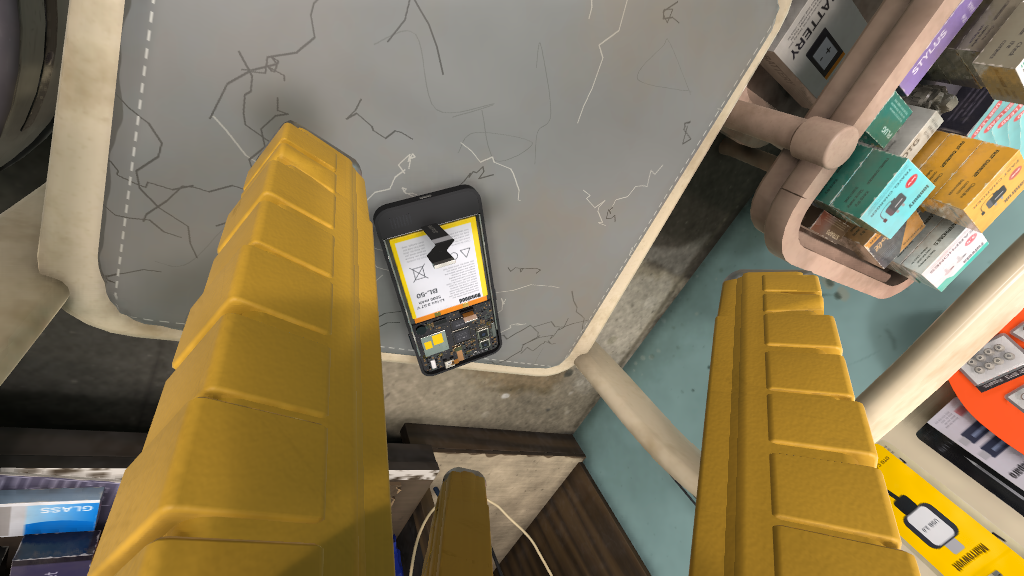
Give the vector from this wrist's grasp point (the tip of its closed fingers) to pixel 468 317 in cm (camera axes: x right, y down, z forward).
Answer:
(-3.7, 1.1, 23.2)

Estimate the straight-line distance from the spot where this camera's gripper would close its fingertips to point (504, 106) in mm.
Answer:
212

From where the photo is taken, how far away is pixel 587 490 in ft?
4.080

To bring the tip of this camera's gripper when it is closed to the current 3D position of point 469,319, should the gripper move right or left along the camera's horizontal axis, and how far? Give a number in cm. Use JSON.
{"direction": "left", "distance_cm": 3.6}

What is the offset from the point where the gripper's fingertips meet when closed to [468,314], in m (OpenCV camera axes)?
(-0.037, 0.009, 0.235)

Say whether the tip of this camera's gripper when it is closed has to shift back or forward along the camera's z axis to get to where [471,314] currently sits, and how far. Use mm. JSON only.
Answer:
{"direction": "forward", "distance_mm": 235}

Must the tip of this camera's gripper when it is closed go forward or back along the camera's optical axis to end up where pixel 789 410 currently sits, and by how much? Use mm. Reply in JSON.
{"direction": "back", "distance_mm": 59}

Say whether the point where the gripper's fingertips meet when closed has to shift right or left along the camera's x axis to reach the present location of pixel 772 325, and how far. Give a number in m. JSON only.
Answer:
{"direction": "right", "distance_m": 0.055}

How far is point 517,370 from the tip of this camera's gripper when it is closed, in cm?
33.4

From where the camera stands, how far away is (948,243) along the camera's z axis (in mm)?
532

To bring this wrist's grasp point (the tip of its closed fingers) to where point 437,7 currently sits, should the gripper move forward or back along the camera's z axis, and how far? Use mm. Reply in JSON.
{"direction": "forward", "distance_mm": 118}

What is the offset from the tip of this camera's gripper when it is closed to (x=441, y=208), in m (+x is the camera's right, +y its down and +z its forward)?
(-0.050, -0.069, 0.177)

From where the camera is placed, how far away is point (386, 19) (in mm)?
247

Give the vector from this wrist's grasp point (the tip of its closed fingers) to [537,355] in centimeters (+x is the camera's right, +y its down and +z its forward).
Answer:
(2.5, 5.4, 31.3)

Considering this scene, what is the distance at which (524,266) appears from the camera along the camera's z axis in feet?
1.245

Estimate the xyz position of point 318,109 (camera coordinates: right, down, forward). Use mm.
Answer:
(-111, -103, 257)

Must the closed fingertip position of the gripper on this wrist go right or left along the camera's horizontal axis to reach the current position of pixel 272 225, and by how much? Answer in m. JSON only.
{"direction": "left", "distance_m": 0.038}
